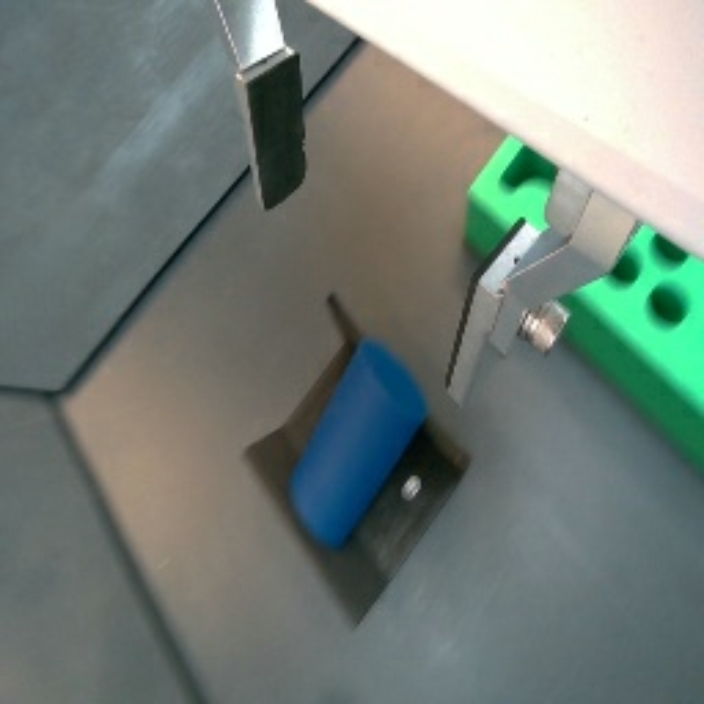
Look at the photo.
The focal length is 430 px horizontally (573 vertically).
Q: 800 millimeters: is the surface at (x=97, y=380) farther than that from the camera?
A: No
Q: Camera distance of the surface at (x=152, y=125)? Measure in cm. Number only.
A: 38
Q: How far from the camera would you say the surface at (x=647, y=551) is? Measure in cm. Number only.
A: 28
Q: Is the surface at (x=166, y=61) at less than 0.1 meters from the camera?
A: No
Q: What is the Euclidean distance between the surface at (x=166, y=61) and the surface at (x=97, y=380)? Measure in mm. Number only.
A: 224
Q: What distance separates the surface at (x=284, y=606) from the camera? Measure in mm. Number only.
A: 318
